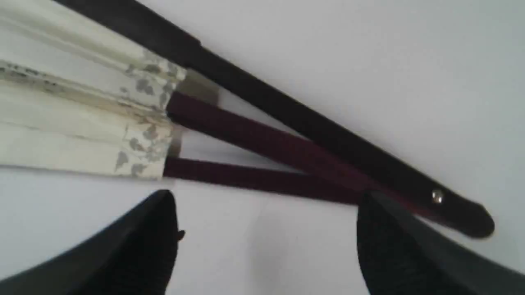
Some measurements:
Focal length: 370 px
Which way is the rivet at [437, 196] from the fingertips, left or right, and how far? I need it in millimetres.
Right: 68 millimetres.
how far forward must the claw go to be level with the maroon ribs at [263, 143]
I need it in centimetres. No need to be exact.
4 centimetres.
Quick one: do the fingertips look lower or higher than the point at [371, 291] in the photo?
Higher.
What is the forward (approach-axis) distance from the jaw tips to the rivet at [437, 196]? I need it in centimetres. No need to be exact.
3 centimetres.
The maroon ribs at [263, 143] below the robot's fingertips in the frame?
No.
